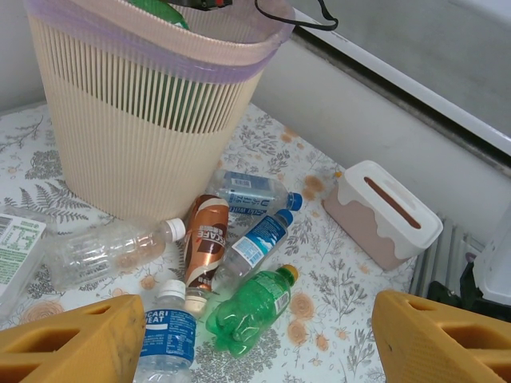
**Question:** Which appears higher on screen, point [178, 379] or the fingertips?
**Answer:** the fingertips

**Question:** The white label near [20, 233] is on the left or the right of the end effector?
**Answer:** left

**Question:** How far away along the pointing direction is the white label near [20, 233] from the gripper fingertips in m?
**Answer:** 0.225 metres

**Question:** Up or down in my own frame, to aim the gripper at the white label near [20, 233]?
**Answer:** down

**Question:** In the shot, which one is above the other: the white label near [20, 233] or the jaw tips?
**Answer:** the white label near [20, 233]

